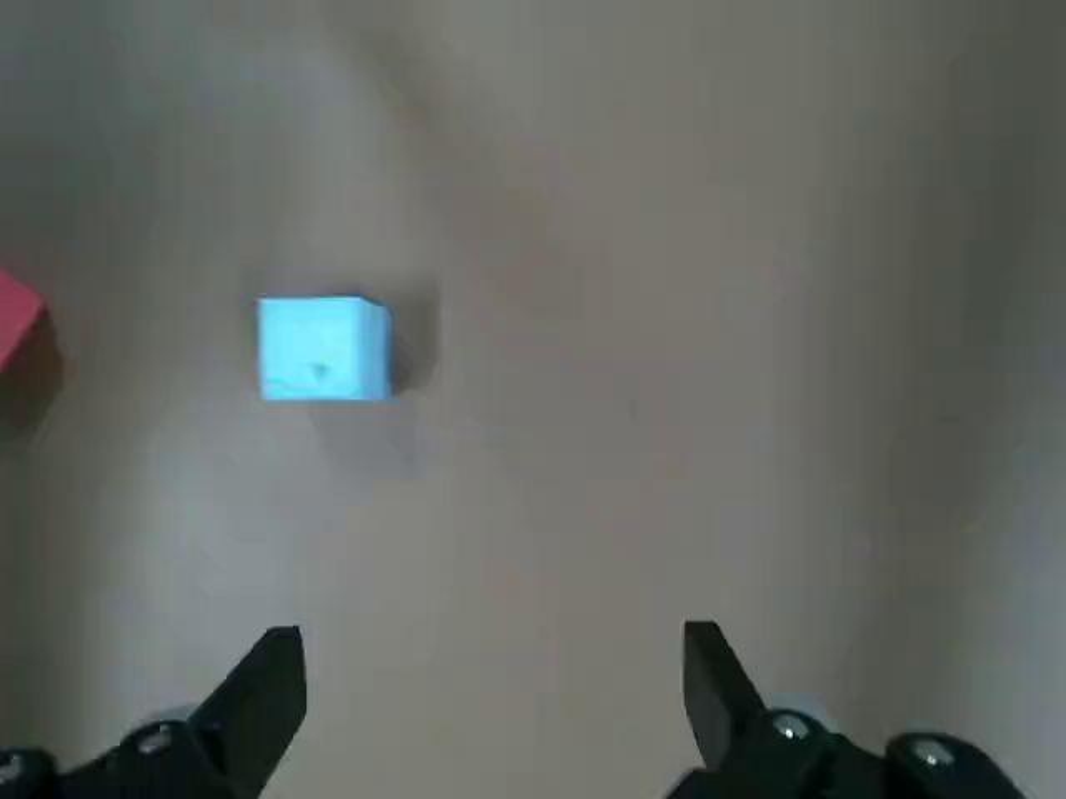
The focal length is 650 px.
Any idea how wide the blue block is? Roughly is fine.
3 inches
How far does the camera sit from the blue block?
A. 15 inches B. 23 inches
A. 15 inches
